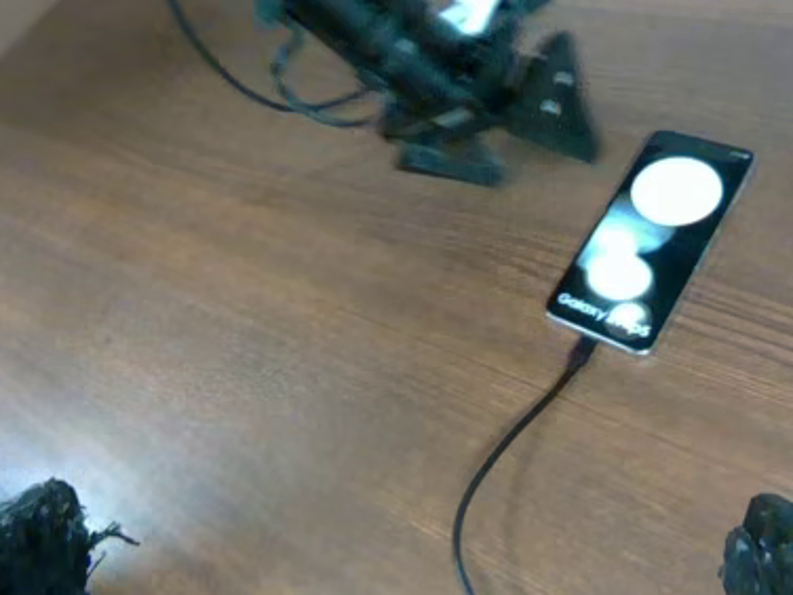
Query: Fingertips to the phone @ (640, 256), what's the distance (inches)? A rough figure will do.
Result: 15 inches
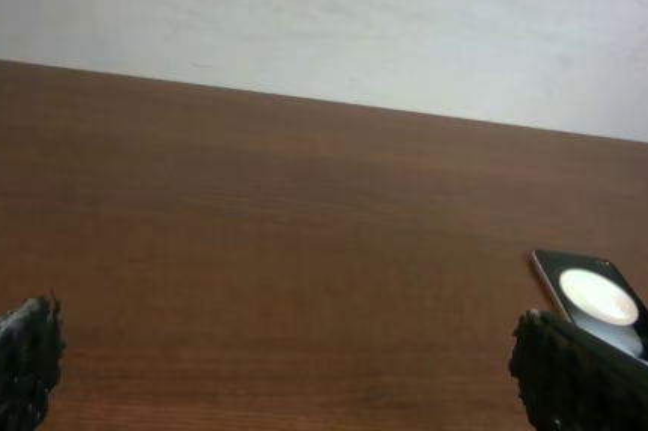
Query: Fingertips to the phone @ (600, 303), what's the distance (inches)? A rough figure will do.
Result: 14 inches
